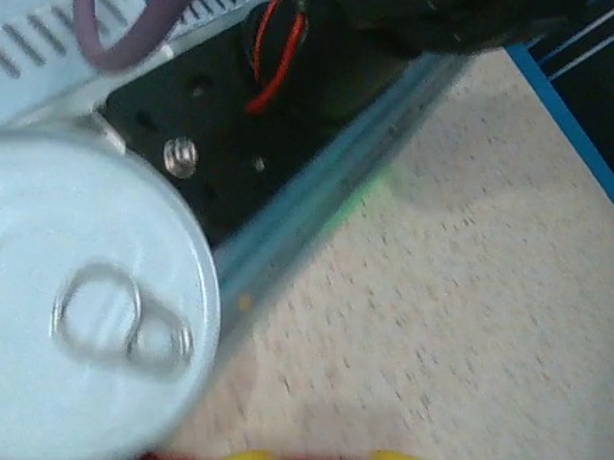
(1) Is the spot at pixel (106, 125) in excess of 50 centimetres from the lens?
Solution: no
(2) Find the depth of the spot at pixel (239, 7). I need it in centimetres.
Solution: about 28.6 centimetres
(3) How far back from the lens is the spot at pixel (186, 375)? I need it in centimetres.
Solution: about 12.3 centimetres
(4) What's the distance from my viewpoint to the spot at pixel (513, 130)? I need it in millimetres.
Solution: about 419 millimetres
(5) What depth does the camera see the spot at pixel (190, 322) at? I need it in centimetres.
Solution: about 12.9 centimetres
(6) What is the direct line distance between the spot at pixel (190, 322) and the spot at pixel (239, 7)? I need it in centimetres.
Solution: about 20.6 centimetres
